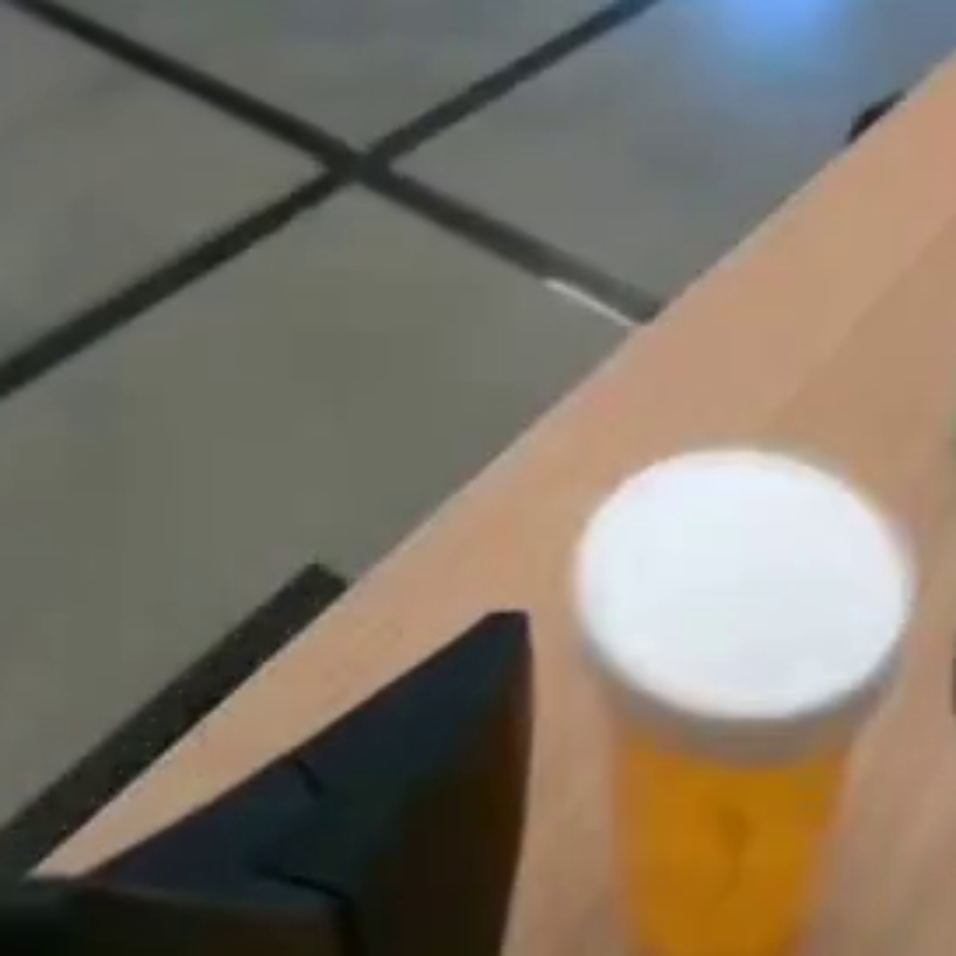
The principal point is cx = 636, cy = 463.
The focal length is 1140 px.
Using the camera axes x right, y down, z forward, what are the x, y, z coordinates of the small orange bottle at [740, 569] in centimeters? (0.8, 0.8, 8.7)
